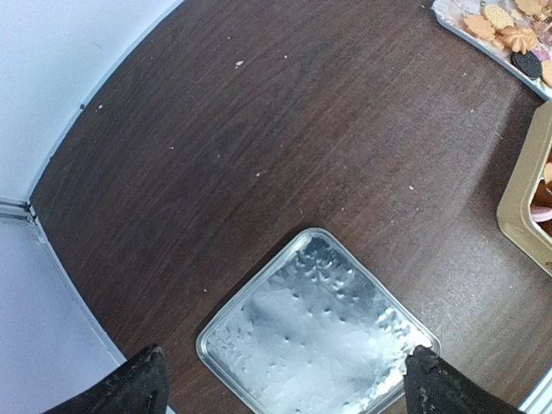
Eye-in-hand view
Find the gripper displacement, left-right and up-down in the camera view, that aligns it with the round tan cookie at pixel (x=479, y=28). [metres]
right: 0.237, up: 0.195

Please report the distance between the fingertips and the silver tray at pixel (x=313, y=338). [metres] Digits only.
0.184

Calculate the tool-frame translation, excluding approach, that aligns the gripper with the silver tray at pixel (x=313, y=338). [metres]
right: 0.026, down: 0.129

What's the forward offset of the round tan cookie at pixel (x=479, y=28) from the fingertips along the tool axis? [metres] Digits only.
0.262

